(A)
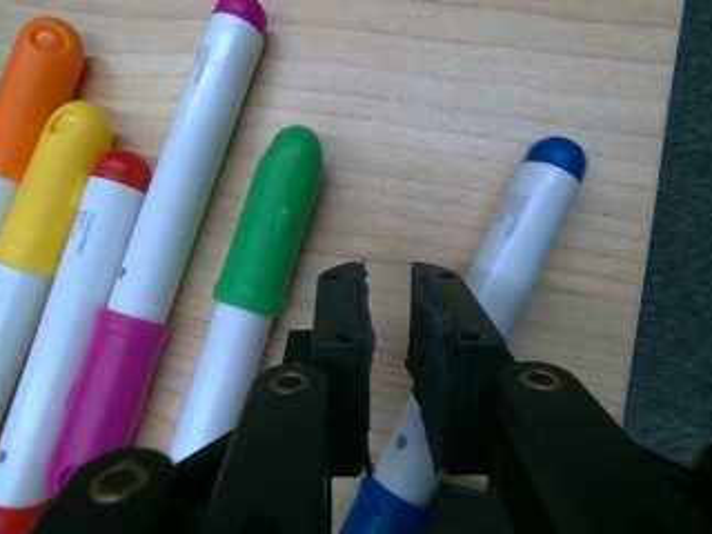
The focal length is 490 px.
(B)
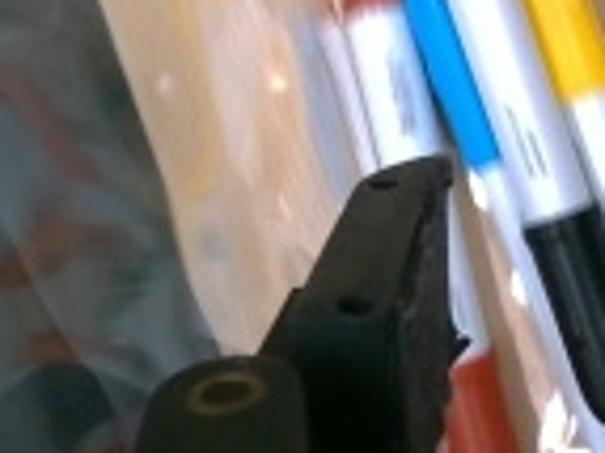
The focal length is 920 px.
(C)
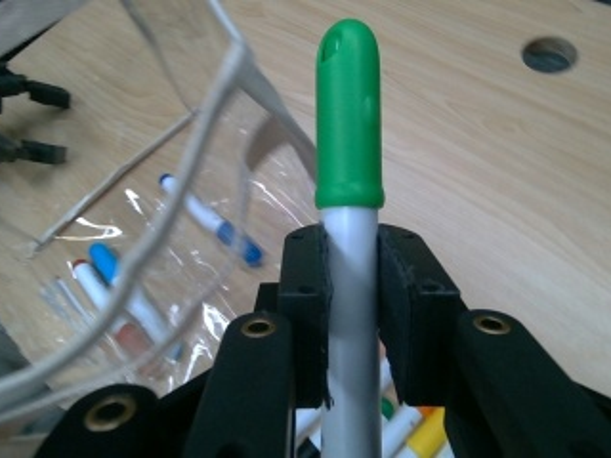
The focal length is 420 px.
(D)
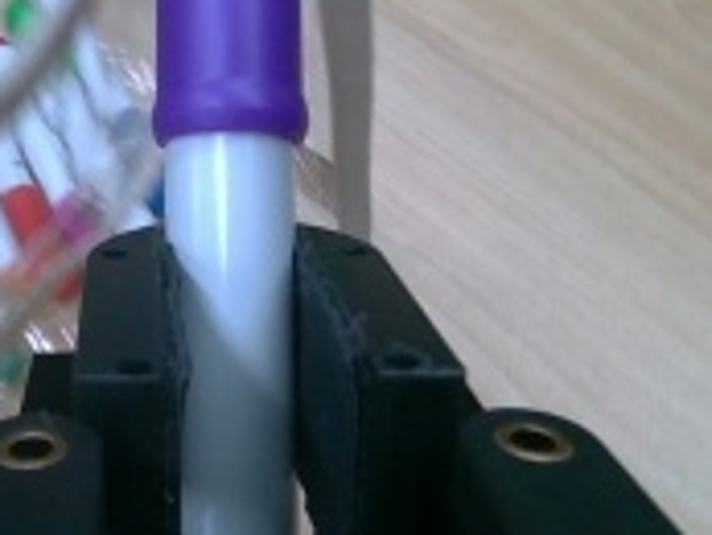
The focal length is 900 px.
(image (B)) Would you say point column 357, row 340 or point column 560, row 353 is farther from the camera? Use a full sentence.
Of point column 357, row 340 and point column 560, row 353, the one farther from the camera is point column 560, row 353.
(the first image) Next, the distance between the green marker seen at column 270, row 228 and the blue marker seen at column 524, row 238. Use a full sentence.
Measured in 3D, the distance from the green marker seen at column 270, row 228 to the blue marker seen at column 524, row 238 is 0.060 m.
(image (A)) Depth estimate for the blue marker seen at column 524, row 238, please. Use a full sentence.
The depth of the blue marker seen at column 524, row 238 is 0.114 m.
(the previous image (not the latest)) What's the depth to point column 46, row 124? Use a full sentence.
The z-distance from the camera to point column 46, row 124 is 0.474 m.
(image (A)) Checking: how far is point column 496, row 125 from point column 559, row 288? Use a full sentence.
Measured in 3D, the distance from point column 496, row 125 to point column 559, row 288 is 0.045 m.
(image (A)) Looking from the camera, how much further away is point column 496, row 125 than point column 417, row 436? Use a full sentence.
Point column 496, row 125 sits deeper in the scene than point column 417, row 436, by 0.036 m.
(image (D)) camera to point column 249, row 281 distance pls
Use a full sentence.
The distance between the lens and point column 249, row 281 is 0.095 m.
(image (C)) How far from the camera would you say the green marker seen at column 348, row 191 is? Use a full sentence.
The green marker seen at column 348, row 191 is at a depth of 0.096 m.
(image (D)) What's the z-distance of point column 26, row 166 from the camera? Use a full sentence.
Point column 26, row 166 lies at roughly 0.315 m from the camera.
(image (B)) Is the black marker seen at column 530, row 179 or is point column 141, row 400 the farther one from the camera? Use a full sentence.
Of the black marker seen at column 530, row 179 and point column 141, row 400, the one sitting further away is point column 141, row 400.
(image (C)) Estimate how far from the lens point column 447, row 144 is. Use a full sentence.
Point column 447, row 144 sits 0.369 m from the camera.
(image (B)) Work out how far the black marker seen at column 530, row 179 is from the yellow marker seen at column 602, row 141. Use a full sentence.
The real-world distance between the black marker seen at column 530, row 179 and the yellow marker seen at column 602, row 141 is approximately 0.017 m.
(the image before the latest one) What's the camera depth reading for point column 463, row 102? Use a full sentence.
The distance between the lens and point column 463, row 102 is 0.386 m.
